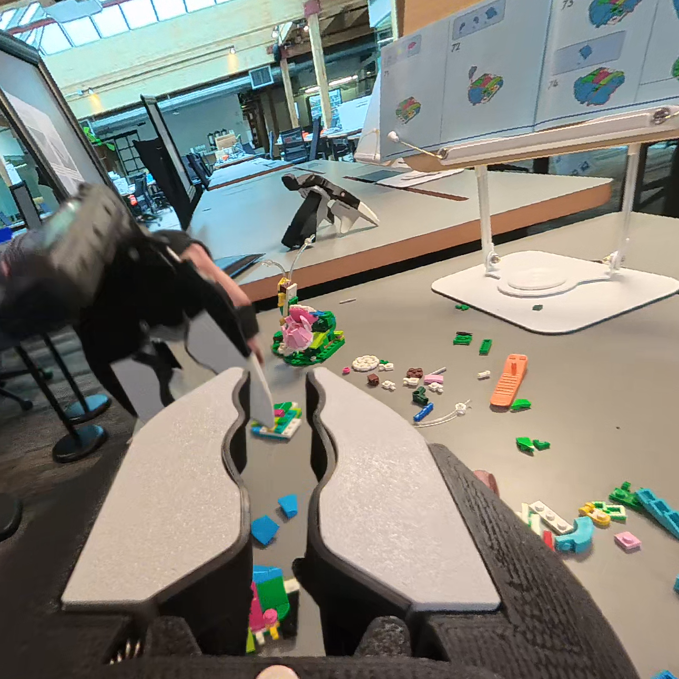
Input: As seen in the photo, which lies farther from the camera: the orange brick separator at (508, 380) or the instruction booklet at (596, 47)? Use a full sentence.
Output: As for the orange brick separator at (508, 380) and the instruction booklet at (596, 47), the farther away is the instruction booklet.
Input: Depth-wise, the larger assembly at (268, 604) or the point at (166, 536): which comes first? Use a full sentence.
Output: When the larger assembly at (268, 604) and the point at (166, 536) are compared by distance to the camera, the closer is the point at (166, 536).
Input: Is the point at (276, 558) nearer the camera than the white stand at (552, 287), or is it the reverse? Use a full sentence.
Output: Comparing how far the point at (276, 558) and the white stand at (552, 287) are from the camera, the nearer is the point at (276, 558).
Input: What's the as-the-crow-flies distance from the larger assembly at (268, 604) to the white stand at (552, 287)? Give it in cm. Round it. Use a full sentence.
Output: From the larger assembly at (268, 604) to the white stand at (552, 287) it is 47 cm.
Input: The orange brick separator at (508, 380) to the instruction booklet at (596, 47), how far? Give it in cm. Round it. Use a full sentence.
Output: A straight line from the orange brick separator at (508, 380) to the instruction booklet at (596, 47) would be 31 cm long.
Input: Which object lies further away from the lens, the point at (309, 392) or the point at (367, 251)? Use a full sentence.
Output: Out of the point at (309, 392) and the point at (367, 251), the one further from the camera is the point at (367, 251).
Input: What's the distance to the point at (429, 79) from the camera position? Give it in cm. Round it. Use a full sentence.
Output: The camera sees the point at (429, 79) at a depth of 55 cm.
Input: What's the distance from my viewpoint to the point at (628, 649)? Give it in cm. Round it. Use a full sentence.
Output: By my estimate, the point at (628, 649) is 19 cm from the camera.
